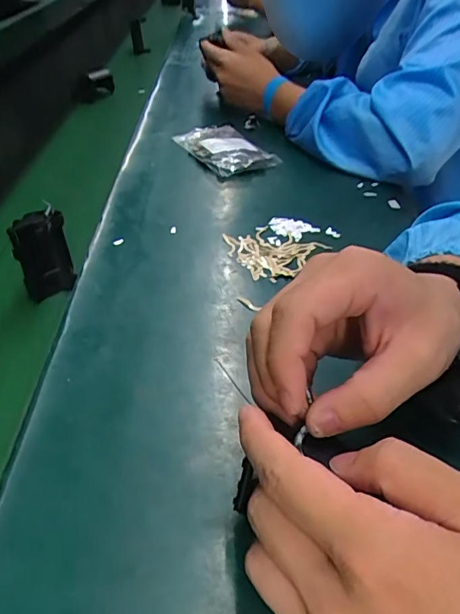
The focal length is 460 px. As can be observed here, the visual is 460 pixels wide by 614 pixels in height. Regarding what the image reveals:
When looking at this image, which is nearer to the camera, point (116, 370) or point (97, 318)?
point (116, 370)

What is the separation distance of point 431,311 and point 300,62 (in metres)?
0.790

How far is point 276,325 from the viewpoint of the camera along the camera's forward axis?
0.205 m

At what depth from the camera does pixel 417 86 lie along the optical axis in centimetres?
52.4

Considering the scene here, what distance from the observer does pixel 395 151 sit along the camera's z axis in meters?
0.541

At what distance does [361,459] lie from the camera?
0.189 m

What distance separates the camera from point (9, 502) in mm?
258

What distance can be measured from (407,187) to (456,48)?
15.5 cm

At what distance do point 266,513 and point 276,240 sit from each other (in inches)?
12.94

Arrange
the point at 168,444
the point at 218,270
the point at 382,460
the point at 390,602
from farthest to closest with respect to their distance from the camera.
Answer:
the point at 218,270 → the point at 168,444 → the point at 382,460 → the point at 390,602

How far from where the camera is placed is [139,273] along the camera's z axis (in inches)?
17.01

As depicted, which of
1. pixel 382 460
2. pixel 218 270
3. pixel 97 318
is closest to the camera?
pixel 382 460

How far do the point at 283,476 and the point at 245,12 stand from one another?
1.328 m

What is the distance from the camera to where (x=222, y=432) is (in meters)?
0.297

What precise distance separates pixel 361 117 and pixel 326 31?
43.3 cm

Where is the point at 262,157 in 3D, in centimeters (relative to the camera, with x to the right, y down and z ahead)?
(4.2, -19.3, 59.2)

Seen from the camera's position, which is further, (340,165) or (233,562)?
(340,165)

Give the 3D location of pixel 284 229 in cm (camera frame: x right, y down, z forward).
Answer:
(5.8, -8.3, 48.7)

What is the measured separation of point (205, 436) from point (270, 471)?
0.402 ft

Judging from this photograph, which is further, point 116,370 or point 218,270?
point 218,270

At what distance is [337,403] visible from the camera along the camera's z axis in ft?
0.686

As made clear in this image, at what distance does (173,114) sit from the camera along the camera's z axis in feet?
2.351

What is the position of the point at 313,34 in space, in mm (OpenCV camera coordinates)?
(154, -502, 846)
